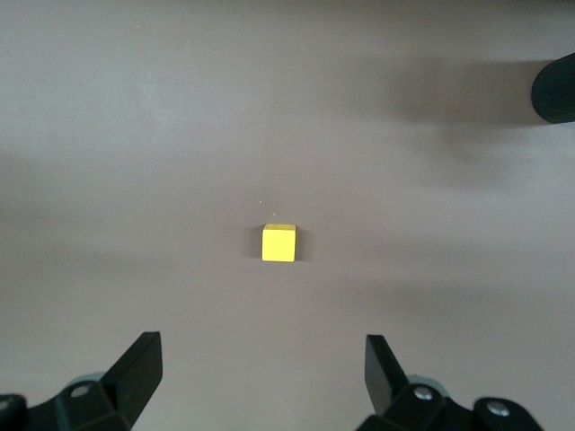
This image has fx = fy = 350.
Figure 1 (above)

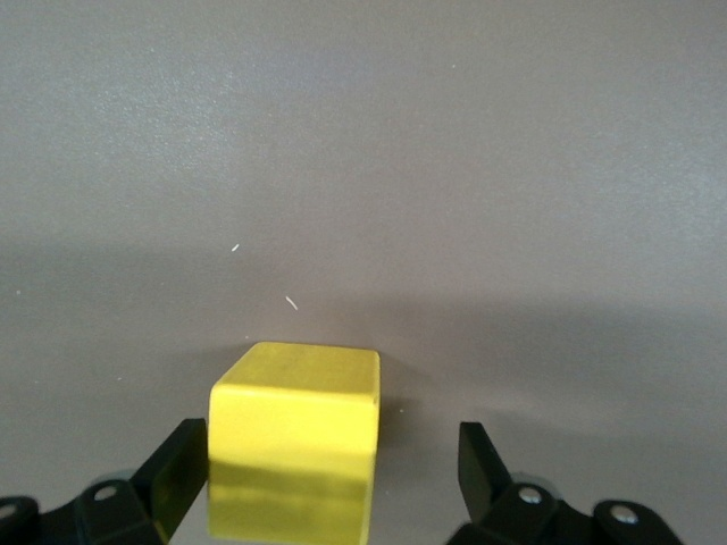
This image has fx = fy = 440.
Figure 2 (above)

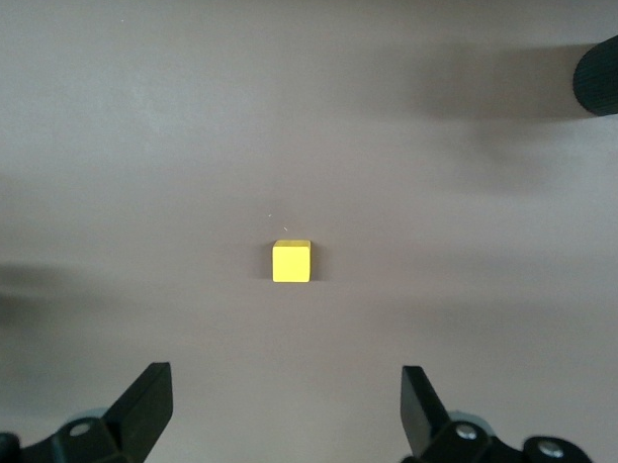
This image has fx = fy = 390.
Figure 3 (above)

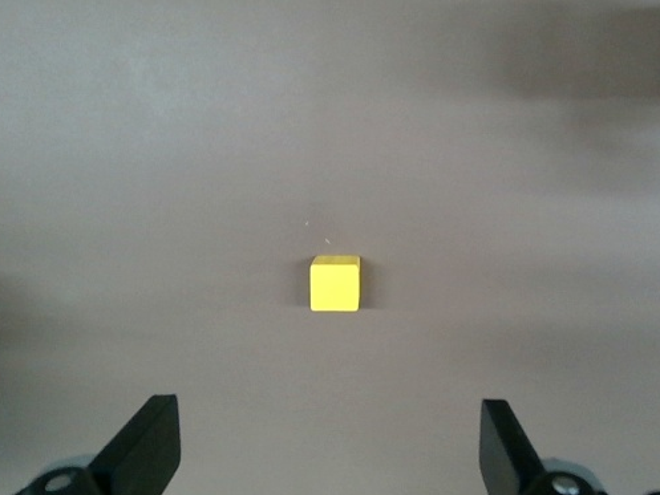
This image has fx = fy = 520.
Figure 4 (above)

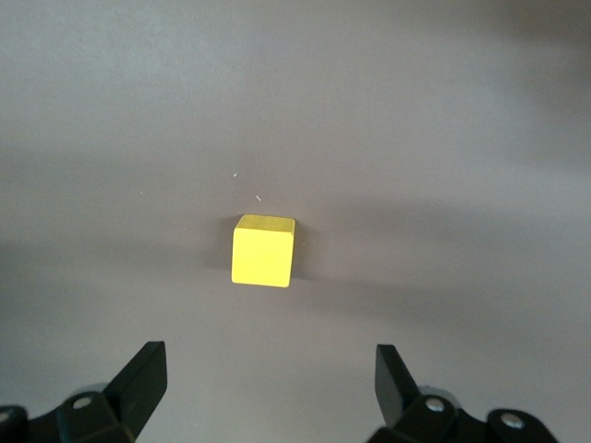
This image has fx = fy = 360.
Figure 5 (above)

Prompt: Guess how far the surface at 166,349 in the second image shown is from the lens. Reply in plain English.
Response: The z-distance from the camera to the surface at 166,349 in the second image shown is 17.7 centimetres.

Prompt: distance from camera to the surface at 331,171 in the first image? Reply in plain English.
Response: The z-distance from the camera to the surface at 331,171 in the first image is 56.3 centimetres.

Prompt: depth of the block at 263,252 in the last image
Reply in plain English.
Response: Along the camera's viewing axis, the block at 263,252 in the last image is 29.7 centimetres out.

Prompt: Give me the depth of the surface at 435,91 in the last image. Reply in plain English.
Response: The z-distance from the camera to the surface at 435,91 in the last image is 30.8 centimetres.

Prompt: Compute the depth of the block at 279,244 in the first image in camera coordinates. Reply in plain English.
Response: The block at 279,244 in the first image lies at roughly 53.3 centimetres from the camera.

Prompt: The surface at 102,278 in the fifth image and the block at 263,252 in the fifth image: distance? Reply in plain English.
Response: Between the surface at 102,278 in the fifth image and the block at 263,252 in the fifth image, the distance is 18.4 centimetres.

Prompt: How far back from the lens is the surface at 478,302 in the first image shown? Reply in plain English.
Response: The depth at the surface at 478,302 in the first image shown is 59.2 centimetres.

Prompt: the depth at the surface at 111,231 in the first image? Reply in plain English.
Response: The distance between the lens and the surface at 111,231 in the first image is 58.9 centimetres.

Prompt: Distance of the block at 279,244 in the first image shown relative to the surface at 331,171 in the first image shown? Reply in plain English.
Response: The 3D distance between the surface at 331,171 in the first image shown and the block at 279,244 in the first image shown comes to 14.6 centimetres.

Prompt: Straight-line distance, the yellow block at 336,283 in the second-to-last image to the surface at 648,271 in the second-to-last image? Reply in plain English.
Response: Between the yellow block at 336,283 in the second-to-last image and the surface at 648,271 in the second-to-last image, the distance is 34.9 centimetres.

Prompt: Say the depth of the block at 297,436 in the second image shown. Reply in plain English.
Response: From the lens, the block at 297,436 in the second image shown is about 12.7 centimetres away.

